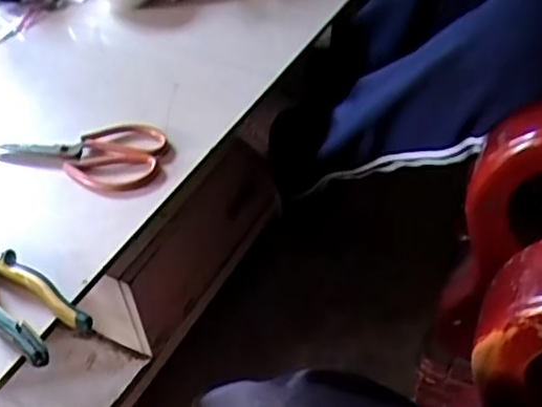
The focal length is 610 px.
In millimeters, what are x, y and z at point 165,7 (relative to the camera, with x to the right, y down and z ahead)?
(-179, -332, 1030)

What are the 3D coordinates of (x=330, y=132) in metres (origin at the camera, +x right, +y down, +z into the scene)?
(0.088, -0.104, 0.890)

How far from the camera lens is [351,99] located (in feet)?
2.612

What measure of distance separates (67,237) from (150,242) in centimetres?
22.6

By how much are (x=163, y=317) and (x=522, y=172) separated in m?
0.551

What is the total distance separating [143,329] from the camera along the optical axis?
2.836ft

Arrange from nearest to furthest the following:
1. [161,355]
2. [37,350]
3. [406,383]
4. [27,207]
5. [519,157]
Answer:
1. [37,350]
2. [519,157]
3. [27,207]
4. [161,355]
5. [406,383]

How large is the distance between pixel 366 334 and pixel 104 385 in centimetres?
42.5

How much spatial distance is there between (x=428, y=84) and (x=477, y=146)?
0.111 m

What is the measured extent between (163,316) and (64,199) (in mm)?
295

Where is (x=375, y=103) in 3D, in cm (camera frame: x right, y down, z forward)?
(13.7, -13.1, 79.0)

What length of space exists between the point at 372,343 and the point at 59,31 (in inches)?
28.41

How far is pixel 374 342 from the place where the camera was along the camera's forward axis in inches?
39.69

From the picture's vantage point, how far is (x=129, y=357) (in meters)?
0.914

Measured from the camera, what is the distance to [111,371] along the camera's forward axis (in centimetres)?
89.3

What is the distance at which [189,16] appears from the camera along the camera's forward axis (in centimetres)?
101.4

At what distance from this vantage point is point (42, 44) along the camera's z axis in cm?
100.6

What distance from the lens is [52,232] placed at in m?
0.626

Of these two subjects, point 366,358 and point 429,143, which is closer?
point 429,143

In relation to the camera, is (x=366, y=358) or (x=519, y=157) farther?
(x=366, y=358)

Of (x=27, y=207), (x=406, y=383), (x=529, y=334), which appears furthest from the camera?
(x=406, y=383)

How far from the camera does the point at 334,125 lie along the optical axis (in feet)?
2.832

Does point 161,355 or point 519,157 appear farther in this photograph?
point 161,355
